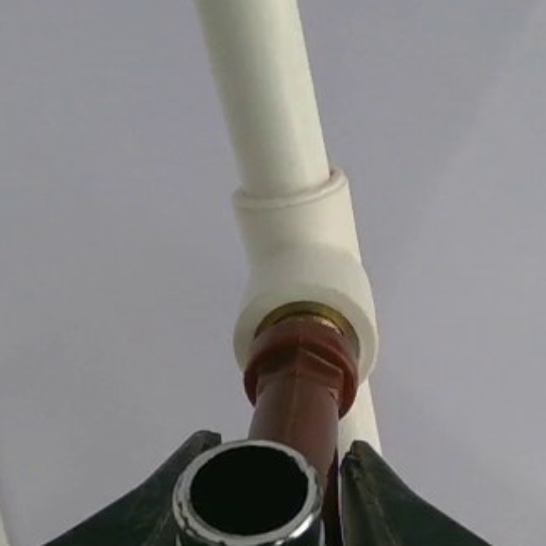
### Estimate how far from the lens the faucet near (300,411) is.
13.4 centimetres

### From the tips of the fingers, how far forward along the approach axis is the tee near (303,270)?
4.2 centimetres

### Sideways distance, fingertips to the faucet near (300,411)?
Right: 0.5 centimetres

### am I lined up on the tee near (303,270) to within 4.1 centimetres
Yes

